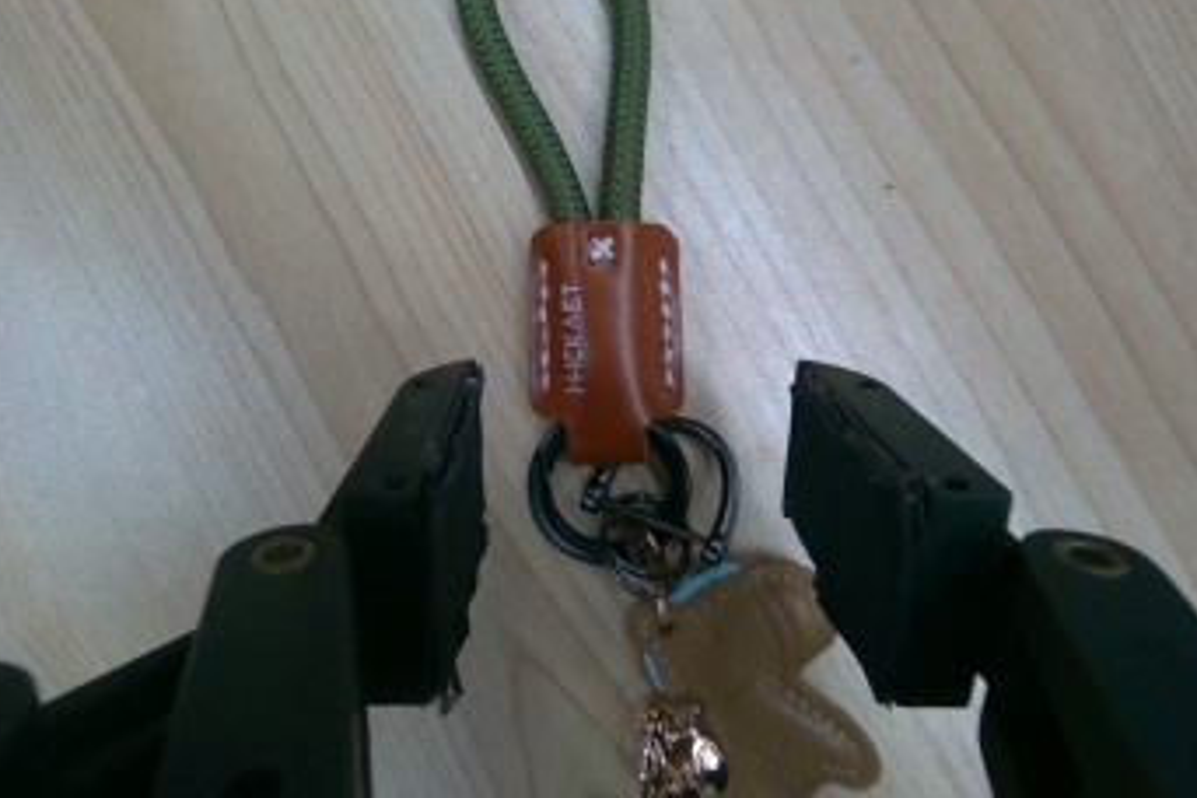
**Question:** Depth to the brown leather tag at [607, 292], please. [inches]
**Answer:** roughly 4.9 inches

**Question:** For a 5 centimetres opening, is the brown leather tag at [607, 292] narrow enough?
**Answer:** yes

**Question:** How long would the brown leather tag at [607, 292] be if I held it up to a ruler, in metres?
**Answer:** roughly 0.039 metres

